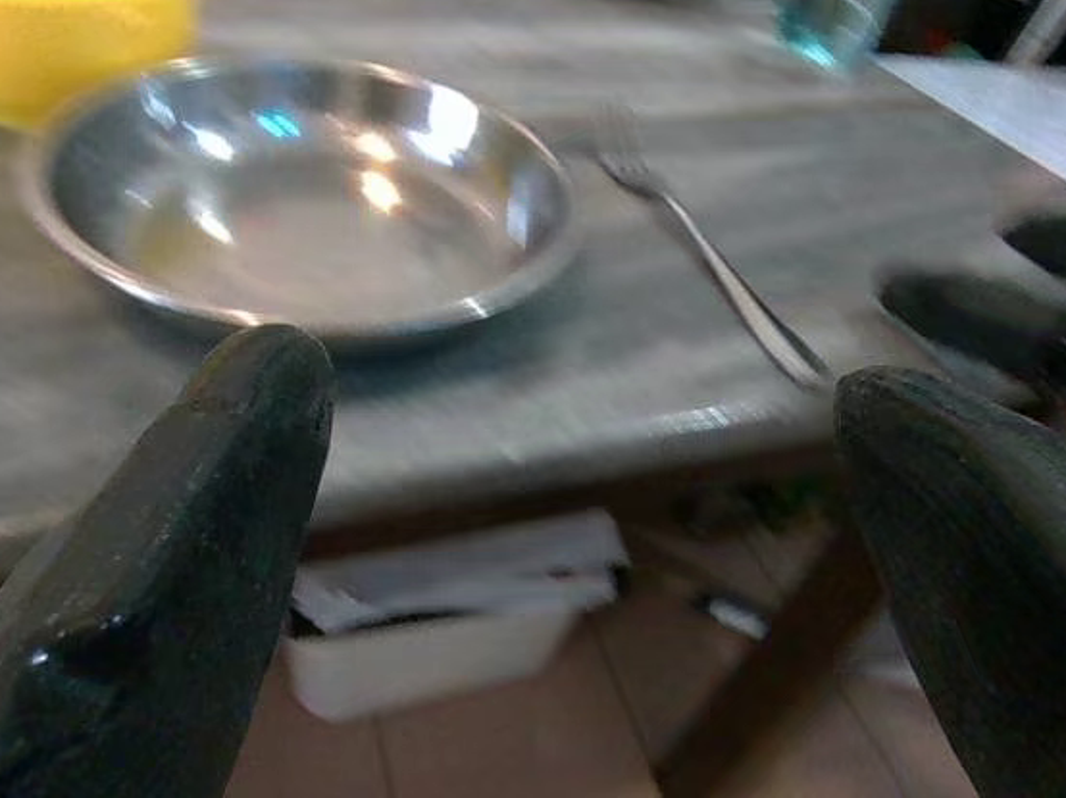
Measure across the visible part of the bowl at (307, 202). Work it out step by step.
Physical span ≈ 15.6 cm
Edges: (18, 164), (574, 237)
Apparent span = √((574 - 18)² + (237 - 164)²) = 561 px
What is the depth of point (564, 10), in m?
0.502
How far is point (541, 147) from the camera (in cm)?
27.8
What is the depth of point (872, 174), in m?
0.397
